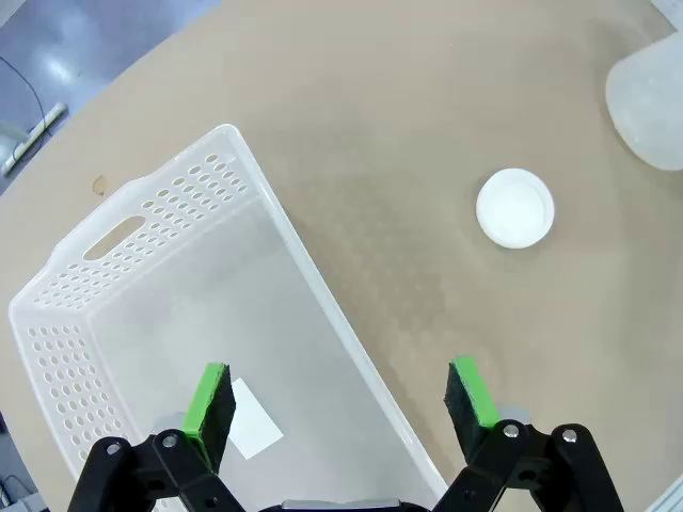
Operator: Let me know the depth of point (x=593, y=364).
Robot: 227 mm
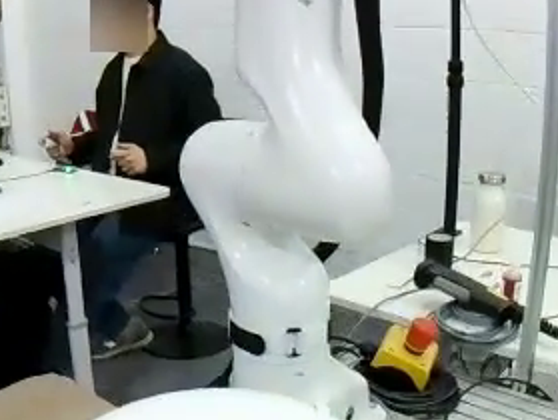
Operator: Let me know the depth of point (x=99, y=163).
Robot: 2460 mm
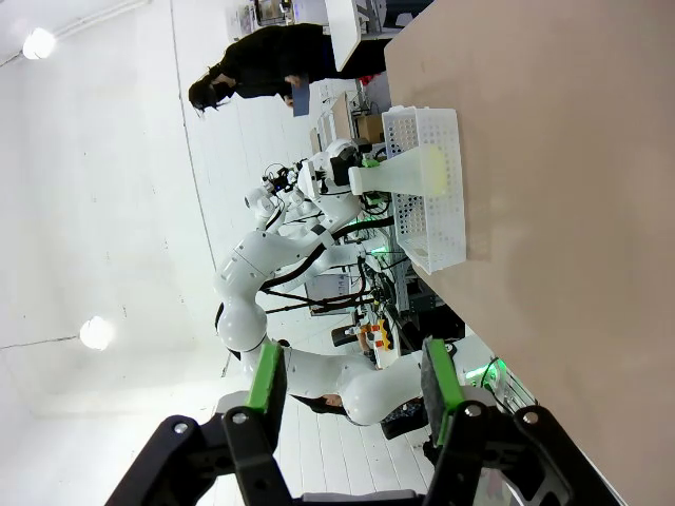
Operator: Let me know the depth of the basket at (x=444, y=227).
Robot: 630 mm
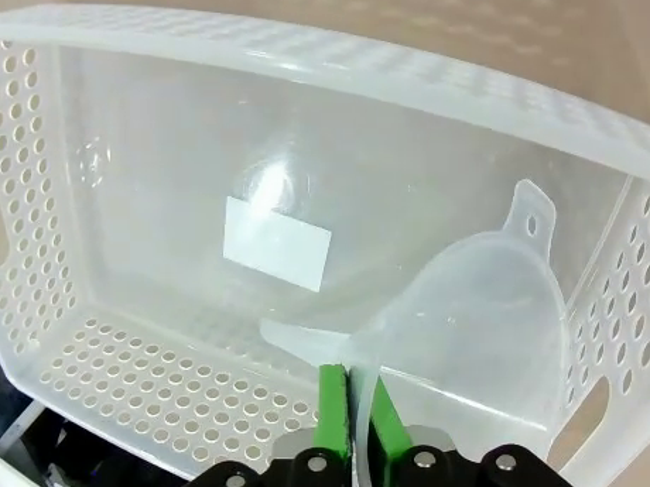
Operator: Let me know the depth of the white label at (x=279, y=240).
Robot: 233 mm
